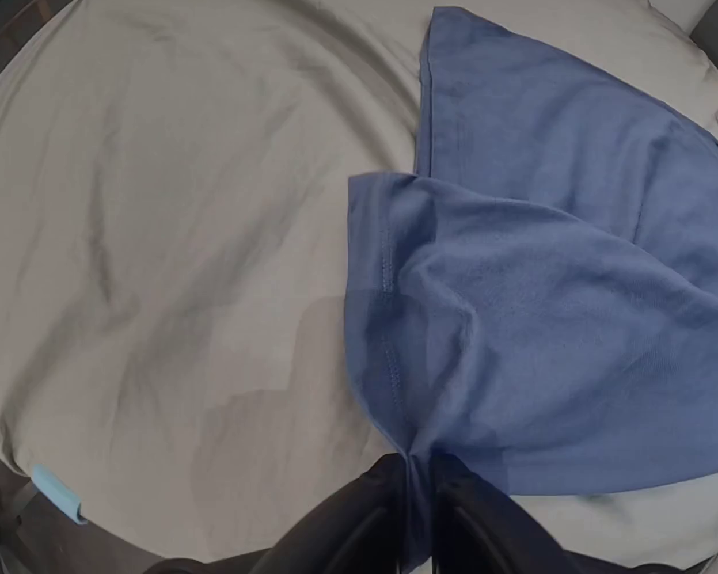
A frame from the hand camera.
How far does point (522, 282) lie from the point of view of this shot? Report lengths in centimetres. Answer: 13.8 centimetres
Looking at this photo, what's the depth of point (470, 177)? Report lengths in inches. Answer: 6.5 inches
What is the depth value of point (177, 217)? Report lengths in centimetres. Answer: 17.6 centimetres
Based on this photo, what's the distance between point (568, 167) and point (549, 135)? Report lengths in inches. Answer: 1.0 inches
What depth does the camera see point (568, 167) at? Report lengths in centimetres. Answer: 16.0 centimetres
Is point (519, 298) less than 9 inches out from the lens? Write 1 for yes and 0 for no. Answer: 1
